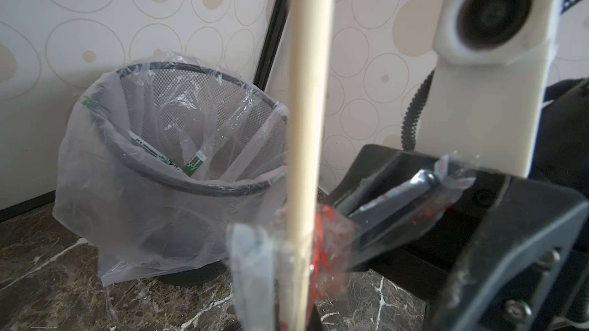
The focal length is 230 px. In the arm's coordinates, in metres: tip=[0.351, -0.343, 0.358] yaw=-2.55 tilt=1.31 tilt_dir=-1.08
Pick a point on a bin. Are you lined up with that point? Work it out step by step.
Bin: at (144, 221)
Going straight down, the gripper lands: below the image
Error right in the image: about -0.109 m
Error up in the image: about 0.109 m
Image right, in the arm's axes = (cos(yaw), sin(yaw)) = (cos(-2.55), sin(-2.55)) = (-0.830, -0.558)
Image up, in the arm's axes = (-sin(yaw), cos(yaw)) = (0.558, -0.830)
Move = error right * image right + error up * image up = -0.109 * (-0.830, -0.558) + 0.109 * (0.558, -0.830) = (0.151, -0.030) m
Target = tip + move = (0.351, -0.343) + (0.151, -0.030) = (0.502, -0.373) m
Length of the move = sqrt(0.151^2 + (-0.030)^2) = 0.154 m
Lined up (within 0.02 m)? 0.154 >= 0.02, so no
